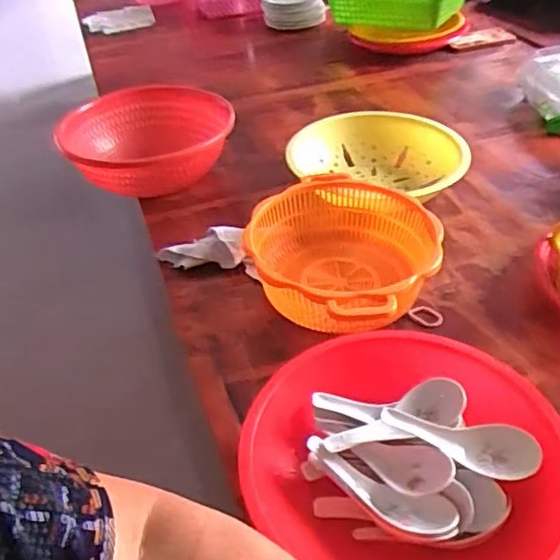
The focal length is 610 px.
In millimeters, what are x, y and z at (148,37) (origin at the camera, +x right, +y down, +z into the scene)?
(-343, -634, 1577)

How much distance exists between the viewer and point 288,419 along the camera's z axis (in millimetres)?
530

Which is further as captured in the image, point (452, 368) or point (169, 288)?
point (169, 288)

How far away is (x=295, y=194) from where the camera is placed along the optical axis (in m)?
0.774

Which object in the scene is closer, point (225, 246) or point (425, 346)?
point (425, 346)

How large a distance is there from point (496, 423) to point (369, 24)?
1.077 m

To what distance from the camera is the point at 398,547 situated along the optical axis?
1.567 feet

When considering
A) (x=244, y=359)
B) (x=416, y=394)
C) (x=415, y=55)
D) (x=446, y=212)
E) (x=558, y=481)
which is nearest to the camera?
(x=558, y=481)

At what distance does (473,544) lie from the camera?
1.514 feet

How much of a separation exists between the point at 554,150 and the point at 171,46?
0.942 meters

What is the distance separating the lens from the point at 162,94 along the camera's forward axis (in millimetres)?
1012

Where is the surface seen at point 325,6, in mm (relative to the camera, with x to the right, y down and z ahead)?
(111, -661, 1457)

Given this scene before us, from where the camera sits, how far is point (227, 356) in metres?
0.657

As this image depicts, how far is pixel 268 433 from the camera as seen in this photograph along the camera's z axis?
521 mm

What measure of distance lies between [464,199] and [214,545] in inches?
26.15

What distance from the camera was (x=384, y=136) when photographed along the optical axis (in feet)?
3.137

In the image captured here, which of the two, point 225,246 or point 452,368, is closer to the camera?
point 452,368

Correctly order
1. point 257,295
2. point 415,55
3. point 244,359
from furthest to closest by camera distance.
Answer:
1. point 415,55
2. point 257,295
3. point 244,359

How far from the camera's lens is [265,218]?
0.765m

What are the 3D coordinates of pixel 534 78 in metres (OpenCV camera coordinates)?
(0.456, -0.361, 1.084)

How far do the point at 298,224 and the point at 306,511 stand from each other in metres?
0.393

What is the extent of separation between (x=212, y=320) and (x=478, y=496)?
13.86 inches

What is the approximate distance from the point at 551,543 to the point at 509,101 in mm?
931
